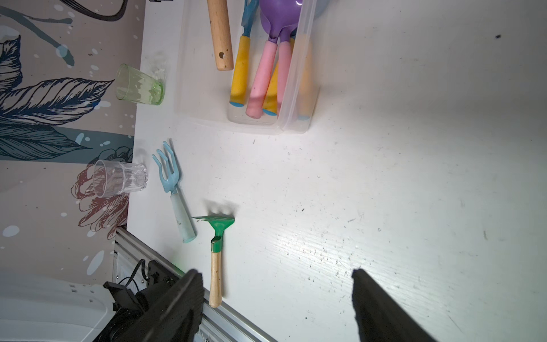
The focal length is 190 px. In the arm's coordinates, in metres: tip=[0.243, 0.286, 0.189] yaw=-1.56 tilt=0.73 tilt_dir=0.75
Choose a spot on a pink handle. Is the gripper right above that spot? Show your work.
Pink handle: pixel (261, 82)
Spot straight below the gripper: (346, 218)
Offset right in the image ≈ -0.107 m
Offset up in the image ≈ 0.177 m
Image right, in the arm's axes = (cos(yaw), sin(yaw)) = (cos(-1.56), sin(-1.56)) = (0.011, -1.000)
Image up, in the arm's axes = (-sin(yaw), cos(yaw)) = (1.000, 0.011)
Move = offset right × image right + offset up × image up = -0.107 × (0.011, -1.000) + 0.177 × (1.000, 0.011) = (0.176, 0.109) m
Goal = tip + move = (0.243, 0.286) + (0.176, 0.109) = (0.419, 0.395) m
Distance to move = √(0.176² + 0.109²) = 0.207 m
Lined up (within 0.02 m)? 0.207 ≥ 0.02, so no
